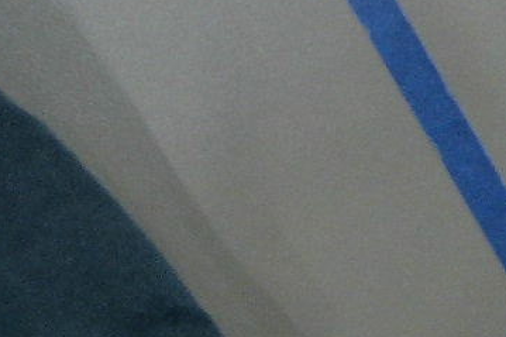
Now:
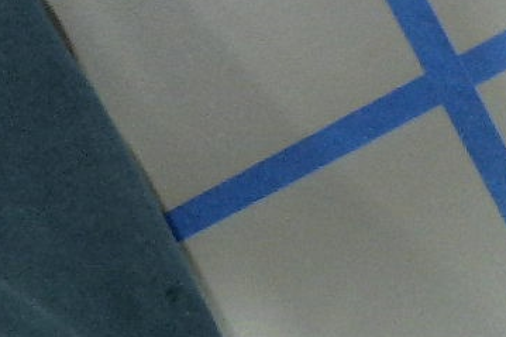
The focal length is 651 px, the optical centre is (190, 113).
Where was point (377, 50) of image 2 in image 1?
[478, 296]
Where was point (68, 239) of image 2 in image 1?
out of view
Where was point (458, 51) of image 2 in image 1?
out of view
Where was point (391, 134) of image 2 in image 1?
out of view
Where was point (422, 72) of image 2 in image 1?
out of view
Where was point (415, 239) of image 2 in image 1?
out of view
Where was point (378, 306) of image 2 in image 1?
out of view
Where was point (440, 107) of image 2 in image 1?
out of view
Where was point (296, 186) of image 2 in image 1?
out of view
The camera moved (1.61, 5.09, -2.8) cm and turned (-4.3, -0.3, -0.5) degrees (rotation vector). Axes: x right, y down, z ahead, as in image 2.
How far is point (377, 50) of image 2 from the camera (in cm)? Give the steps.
Same point in image 1: (478, 296)
Lens distortion: small
Without the rotation = (478, 296) rotated by (4.3, 0.3, 0.5) degrees = (475, 247)
Parallax in y = 247 - 50 = 197 px
Pixels from centre = 247 - 113 = 134 px
Depth = (focal length * move down - pixels from centre * move ahead) / parallax = (651 * 5.09 - 134 * (-2.8)) / 197 = (3313.59 - (-375.2)) / 197 = 3688.79 / 197 = 18.7 cm
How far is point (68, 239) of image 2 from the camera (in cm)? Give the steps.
Same point in image 1: out of view, so can't triangulate
Depth ~ 18.9 cm
